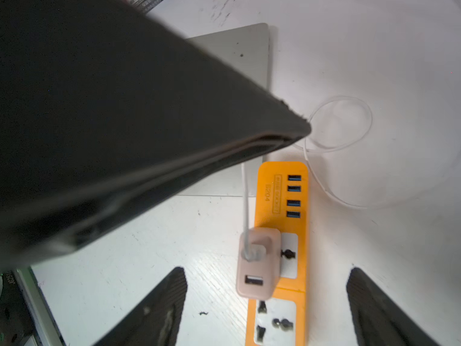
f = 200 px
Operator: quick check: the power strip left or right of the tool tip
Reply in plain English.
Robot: Right, as far as I can tell.
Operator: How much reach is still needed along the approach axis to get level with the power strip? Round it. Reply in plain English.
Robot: Close to 4 cm.
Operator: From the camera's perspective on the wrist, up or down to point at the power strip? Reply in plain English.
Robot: Down, in the image.
